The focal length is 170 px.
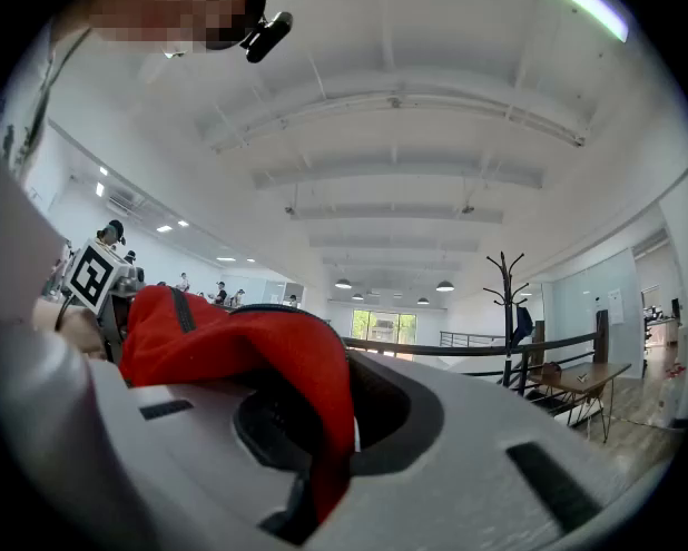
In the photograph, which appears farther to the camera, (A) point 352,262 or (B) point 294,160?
(A) point 352,262

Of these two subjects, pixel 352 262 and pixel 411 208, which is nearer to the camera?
pixel 411 208

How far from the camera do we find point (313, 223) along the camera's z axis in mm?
4810

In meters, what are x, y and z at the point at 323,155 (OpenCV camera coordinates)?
(-0.351, -2.044, 2.466)

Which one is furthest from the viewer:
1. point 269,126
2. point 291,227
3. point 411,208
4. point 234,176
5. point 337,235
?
point 337,235

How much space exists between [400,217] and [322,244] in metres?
2.841

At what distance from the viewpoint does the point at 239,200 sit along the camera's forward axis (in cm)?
293.7

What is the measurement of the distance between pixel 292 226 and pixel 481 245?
18.733ft

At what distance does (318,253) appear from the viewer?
6.416 metres

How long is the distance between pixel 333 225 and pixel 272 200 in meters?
1.844

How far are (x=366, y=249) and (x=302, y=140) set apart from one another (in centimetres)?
414.9

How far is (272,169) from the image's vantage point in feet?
9.213

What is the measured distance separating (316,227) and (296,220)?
25.31 inches

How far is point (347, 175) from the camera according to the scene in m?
2.657

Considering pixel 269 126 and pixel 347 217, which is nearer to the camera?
pixel 269 126

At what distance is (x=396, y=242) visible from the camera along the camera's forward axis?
5117mm

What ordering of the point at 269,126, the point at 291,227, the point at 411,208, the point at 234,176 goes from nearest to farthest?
the point at 269,126 → the point at 234,176 → the point at 411,208 → the point at 291,227

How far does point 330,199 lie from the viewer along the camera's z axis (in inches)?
146.75

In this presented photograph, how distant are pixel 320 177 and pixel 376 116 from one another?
4.734ft

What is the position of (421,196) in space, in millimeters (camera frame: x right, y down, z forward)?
(1643, -1665, 3165)

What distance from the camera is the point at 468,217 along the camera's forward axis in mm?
3318

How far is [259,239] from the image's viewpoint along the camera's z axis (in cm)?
379.8

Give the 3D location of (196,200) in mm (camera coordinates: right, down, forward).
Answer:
(-2489, -1235, 2133)
